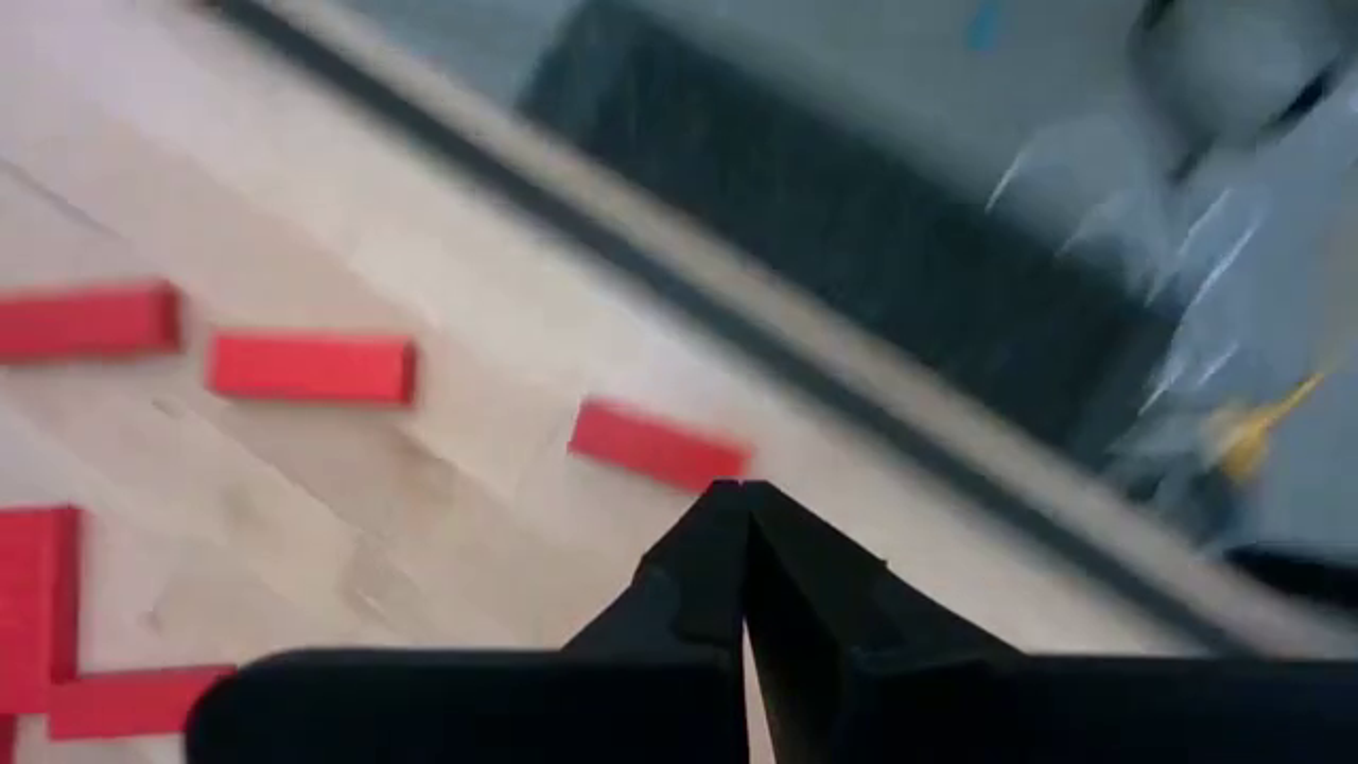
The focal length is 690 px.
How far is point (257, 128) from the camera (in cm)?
31.7
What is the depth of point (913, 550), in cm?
29.8
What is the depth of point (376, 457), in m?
0.310
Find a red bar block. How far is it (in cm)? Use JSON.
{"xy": [293, 368], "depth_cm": 30.0}
